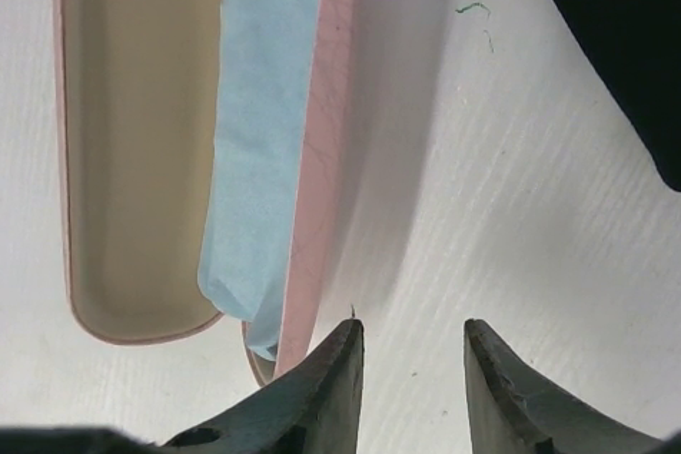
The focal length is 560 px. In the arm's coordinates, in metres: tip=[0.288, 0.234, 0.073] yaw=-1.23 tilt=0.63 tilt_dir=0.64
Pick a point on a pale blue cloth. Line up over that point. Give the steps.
Pale blue cloth: pixel (269, 10)
Going straight down, the gripper lands at: (450, 265)
Offset right in the picture ≈ -0.059 m
Offset up in the picture ≈ 0.088 m
Picture right, in the arm's axes = (cos(yaw), sin(yaw)) = (cos(-1.23), sin(-1.23)) = (0.334, -0.942)
Picture up, in the arm's axes = (-sin(yaw), cos(yaw)) = (0.942, 0.334)
Move = offset right × picture right + offset up × picture up = -0.059 × (0.334, -0.942) + 0.088 × (0.942, 0.334) = (0.063, 0.085) m
Target = tip + move = (0.288, 0.234) + (0.063, 0.085) = (0.351, 0.319) m
Distance to move = √(0.063² + 0.085²) = 0.106 m
Already lined up (within 0.02 m)? 0.106 ≥ 0.02, so no
